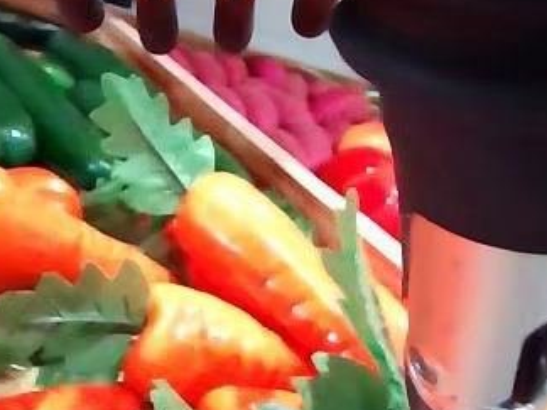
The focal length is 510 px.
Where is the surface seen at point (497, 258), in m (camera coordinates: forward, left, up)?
(0.076, -0.031, -0.007)

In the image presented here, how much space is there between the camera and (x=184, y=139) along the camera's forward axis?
0.708 feet

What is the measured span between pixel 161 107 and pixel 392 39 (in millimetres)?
166

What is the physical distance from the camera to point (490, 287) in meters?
0.08

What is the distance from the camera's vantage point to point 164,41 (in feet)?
0.54

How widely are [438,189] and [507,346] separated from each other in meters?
0.03

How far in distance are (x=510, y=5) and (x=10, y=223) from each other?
0.466 ft

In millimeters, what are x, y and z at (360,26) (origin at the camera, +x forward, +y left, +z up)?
(66, -11, 23)

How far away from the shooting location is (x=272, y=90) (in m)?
0.52

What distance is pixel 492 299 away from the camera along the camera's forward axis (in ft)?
0.27

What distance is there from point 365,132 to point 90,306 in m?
0.30

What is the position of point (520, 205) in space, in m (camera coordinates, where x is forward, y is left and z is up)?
(0.069, -0.031, 0.000)

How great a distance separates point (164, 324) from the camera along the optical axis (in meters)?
0.15

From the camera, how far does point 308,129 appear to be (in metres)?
0.47

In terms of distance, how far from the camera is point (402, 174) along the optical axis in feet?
0.26

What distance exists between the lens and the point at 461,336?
8.7 cm
